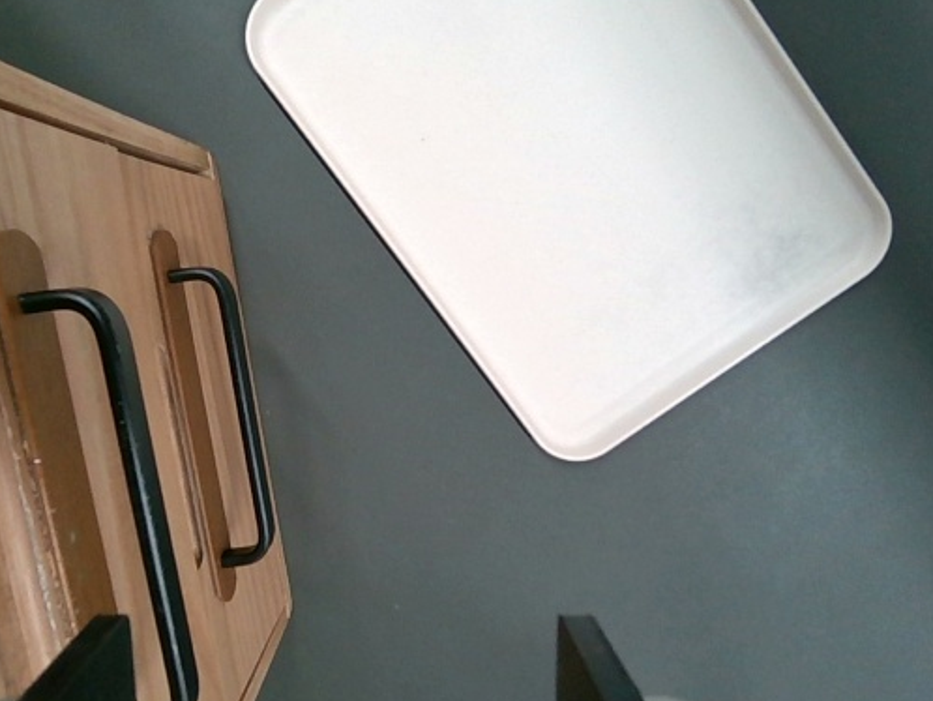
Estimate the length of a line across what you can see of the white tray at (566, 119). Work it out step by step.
Physical span ~ 26.9 cm
Opposite edges: (390, 246), (748, 2)
Span in the image = sqrt((748 - 390)**2 + (246 - 2)**2) = 433 px
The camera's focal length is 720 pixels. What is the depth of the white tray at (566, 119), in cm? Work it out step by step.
Depth = focal length * physical span / span in the image = 720 * 26.9 / 433 = 44.7 cm
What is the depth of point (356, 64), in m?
0.47
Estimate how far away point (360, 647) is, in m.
0.56
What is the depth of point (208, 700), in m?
0.37
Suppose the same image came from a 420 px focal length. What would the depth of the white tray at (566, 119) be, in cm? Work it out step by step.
Depth = focal length * physical span / span in the image = 420 * 26.9 / 433 = 26.1 cm
